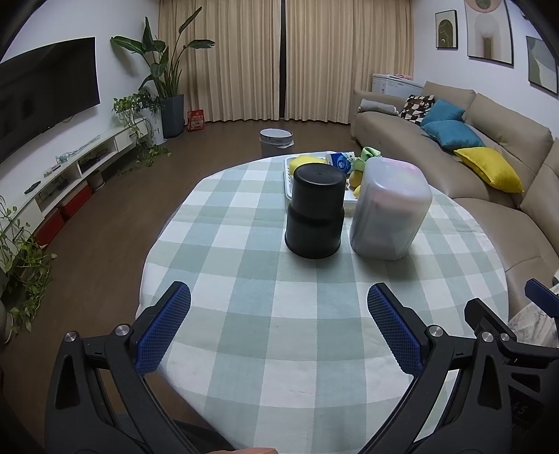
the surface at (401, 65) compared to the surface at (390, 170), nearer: The surface at (390, 170).
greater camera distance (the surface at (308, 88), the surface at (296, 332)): The surface at (308, 88).
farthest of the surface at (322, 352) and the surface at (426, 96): The surface at (426, 96).
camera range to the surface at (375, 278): 0.270 meters.
